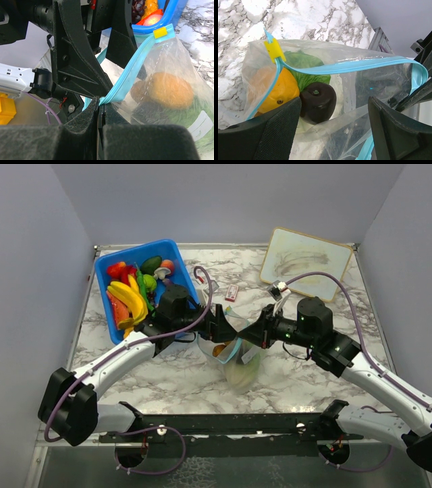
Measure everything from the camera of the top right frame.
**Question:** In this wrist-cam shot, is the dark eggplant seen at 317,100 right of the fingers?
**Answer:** No.

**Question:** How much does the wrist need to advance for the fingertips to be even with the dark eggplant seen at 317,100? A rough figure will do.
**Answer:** 1cm.

